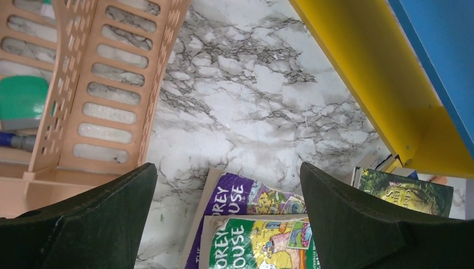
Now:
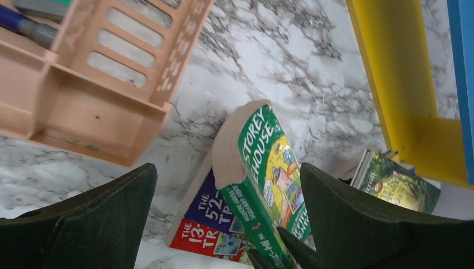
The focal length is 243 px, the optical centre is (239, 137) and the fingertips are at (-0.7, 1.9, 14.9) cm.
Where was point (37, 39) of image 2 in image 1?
[26, 148]
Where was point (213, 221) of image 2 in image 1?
out of view
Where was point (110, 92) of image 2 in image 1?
[94, 179]
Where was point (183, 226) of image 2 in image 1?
out of view
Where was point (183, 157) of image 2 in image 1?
[176, 214]
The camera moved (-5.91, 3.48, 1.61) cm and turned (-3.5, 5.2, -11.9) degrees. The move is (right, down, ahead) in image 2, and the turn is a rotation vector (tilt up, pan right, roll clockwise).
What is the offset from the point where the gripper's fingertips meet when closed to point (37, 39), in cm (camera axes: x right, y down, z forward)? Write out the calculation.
Same point in image 1: (26, 148)
Lens distortion: small
With the camera's turn undone = (26, 148) rotated by (3.5, -5.2, 11.9) degrees = (-13, 83)
Shift in x = -13 - 37 = -50 px
Pixels from centre = -13 - 239 = -252 px
Depth = (focal length · move right - pixels from centre · move ahead) / shift = (243 · (-5.91) - (-252) · 1.61) / (-50) = (-1436.13 - (-405.72)) / (-50) = -1030.41 / (-50) = 20.6 cm
Right of the camera ≈ -17.4 cm
Down from the camera ≈ -8.4 cm
Offset = (right, down, depth) - fingertips = (-17.4, -8.4, 20.6) - (-0.7, 1.9, 14.9) = (-16.7, -10.3, 5.7) cm
Would the fingertips close on that exact spot? no
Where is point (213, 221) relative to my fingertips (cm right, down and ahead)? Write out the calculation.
Same point in image 1: out of view, so can't triangulate
Depth by eye ≈ 28.4 cm
Right of the camera = (x - centre x) · depth / focal length = (213 - 239) · 28.4 / 243 = -3.0 cm
Down from the camera = (y - centre y) · depth / focal length = (221 - 137) · 28.4 / 243 = 9.8 cm
Offset = (right, down, depth) - fingertips = (-3.0, 9.8, 28.4) - (-0.7, 1.9, 14.9) = (-2.3, 7.9, 13.5) cm
Would the fingertips close on that exact spot? no
